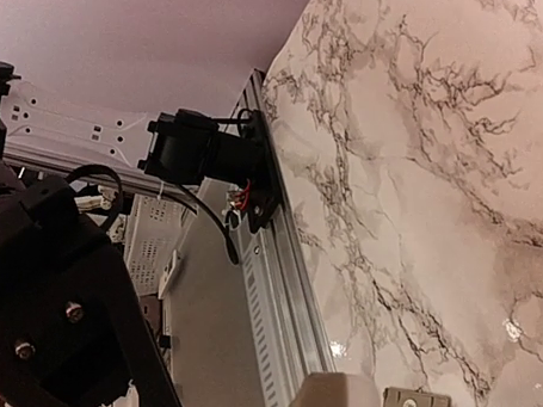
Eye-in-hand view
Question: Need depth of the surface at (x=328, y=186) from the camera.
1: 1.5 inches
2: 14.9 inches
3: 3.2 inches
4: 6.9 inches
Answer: 2

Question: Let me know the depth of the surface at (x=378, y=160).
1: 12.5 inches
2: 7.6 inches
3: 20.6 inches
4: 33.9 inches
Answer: 1

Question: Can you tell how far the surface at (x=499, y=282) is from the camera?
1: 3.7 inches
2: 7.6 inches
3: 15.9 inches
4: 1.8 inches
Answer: 2

